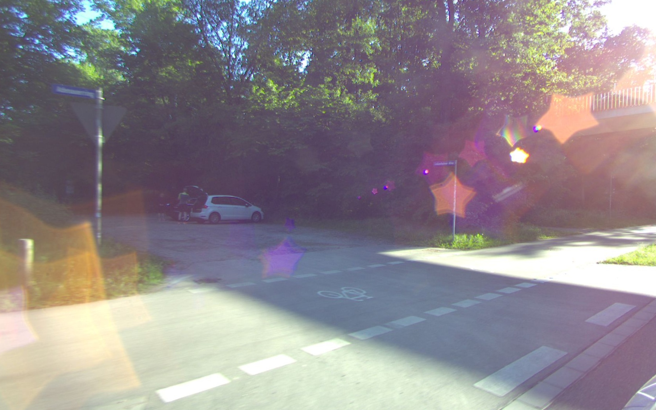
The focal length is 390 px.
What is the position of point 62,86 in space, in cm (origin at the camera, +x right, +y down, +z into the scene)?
(-433, -186, 643)

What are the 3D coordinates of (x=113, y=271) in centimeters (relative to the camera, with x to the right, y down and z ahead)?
(-392, 117, 720)

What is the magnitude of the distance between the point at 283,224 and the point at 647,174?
32.4 meters

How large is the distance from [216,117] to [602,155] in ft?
98.1

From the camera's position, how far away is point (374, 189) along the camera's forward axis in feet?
71.4

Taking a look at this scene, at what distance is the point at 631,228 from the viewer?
21362 mm

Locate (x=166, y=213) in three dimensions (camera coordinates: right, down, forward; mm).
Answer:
(-9824, 497, 23893)

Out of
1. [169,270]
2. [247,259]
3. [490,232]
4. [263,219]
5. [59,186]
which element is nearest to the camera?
[169,270]

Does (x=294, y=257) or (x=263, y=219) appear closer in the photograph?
(x=294, y=257)

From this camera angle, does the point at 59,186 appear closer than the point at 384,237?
No

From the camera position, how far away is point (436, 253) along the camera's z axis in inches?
436

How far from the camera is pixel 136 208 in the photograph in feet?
112

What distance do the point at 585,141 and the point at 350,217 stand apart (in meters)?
24.2

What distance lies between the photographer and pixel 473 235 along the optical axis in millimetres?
13957

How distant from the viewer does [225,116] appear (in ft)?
87.2

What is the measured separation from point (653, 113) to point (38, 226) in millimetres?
24627

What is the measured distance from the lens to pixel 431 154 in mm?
16033

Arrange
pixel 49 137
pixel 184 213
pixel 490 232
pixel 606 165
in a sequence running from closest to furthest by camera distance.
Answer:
pixel 490 232, pixel 184 213, pixel 49 137, pixel 606 165

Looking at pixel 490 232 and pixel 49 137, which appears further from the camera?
pixel 49 137

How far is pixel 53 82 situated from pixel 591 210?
1247 inches

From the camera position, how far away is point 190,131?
85.4 feet

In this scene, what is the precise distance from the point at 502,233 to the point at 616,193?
22191 mm

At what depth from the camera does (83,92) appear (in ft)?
21.6
